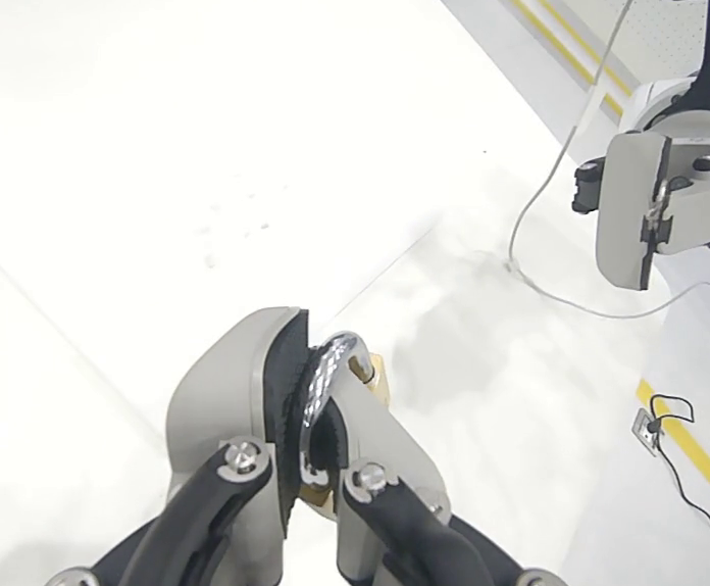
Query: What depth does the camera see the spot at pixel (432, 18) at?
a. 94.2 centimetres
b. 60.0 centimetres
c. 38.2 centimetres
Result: b. 60.0 centimetres
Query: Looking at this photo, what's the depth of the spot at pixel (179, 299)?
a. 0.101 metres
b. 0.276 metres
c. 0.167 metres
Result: b. 0.276 metres
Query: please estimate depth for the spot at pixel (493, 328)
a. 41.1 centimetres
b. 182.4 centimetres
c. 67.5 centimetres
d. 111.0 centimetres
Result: a. 41.1 centimetres
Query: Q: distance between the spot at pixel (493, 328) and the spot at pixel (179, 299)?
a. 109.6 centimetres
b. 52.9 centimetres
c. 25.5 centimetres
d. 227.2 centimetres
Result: c. 25.5 centimetres
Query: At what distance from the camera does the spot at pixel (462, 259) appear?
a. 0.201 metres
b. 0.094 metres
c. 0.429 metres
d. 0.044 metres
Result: c. 0.429 metres
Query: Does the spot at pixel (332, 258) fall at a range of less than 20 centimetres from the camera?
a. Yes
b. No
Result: b. No
